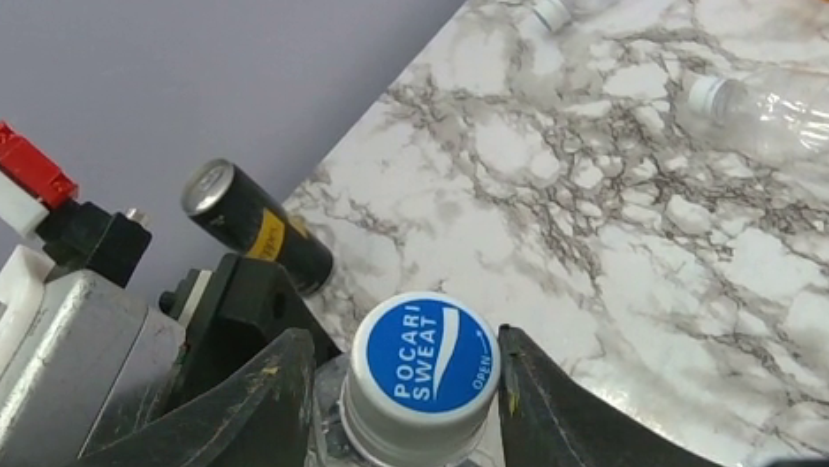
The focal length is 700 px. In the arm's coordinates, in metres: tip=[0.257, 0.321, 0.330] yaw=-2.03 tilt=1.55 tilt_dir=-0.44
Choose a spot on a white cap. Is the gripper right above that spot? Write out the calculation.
White cap: pixel (423, 374)
Going straight down, the gripper lands at: (402, 346)
Error right in the image ≈ 0.011 m
Error up in the image ≈ -0.015 m
Image right, in the arm's axes = (cos(yaw), sin(yaw)) = (cos(-2.03), sin(-2.03)) = (-0.443, -0.896)
Image up, in the arm's axes = (-sin(yaw), cos(yaw)) = (0.896, -0.443)
Move = error right * image right + error up * image up = 0.011 * (-0.443, -0.896) + (-0.015) * (0.896, -0.443) = (-0.018, -0.003) m
New position = tip + move = (0.257, 0.321) + (-0.018, -0.003) = (0.239, 0.318) m
Distance to move = sqrt((-0.018)^2 + (-0.003)^2) = 0.018 m
Lined up (within 0.02 m)? 0.018 < 0.02, so yes
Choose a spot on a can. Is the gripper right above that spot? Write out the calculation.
Can: pixel (227, 206)
Going straight down, the gripper lands at: (402, 346)
Error right in the image ≈ -0.264 m
Error up in the image ≈ 0.290 m
Image right, in the arm's axes = (cos(yaw), sin(yaw)) = (cos(-2.03), sin(-2.03)) = (-0.443, -0.896)
Image up, in the arm's axes = (-sin(yaw), cos(yaw)) = (0.896, -0.443)
Move = error right * image right + error up * image up = -0.264 * (-0.443, -0.896) + 0.290 * (0.896, -0.443) = (0.377, 0.108) m
New position = tip + move = (0.257, 0.321) + (0.377, 0.108) = (0.634, 0.429) m
Distance to move = sqrt(0.377^2 + 0.108^2) = 0.392 m
Lined up (within 0.02 m)? 0.392 >= 0.02, so no
